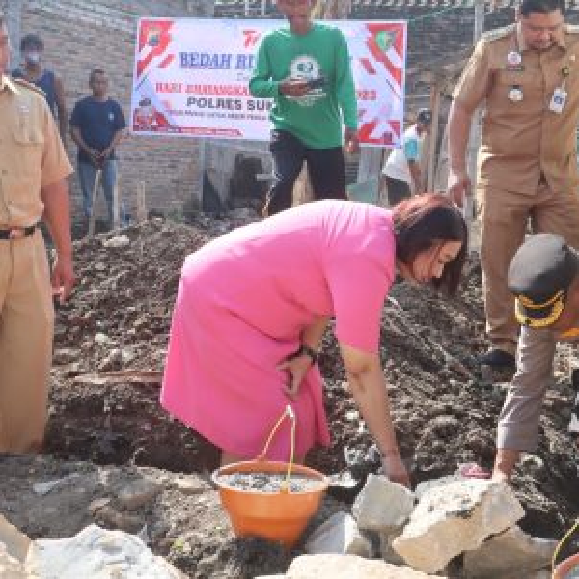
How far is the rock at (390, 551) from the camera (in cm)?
303.1
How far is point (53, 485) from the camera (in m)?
3.67
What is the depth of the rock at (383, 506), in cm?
295.5
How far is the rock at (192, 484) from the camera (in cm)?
373.4
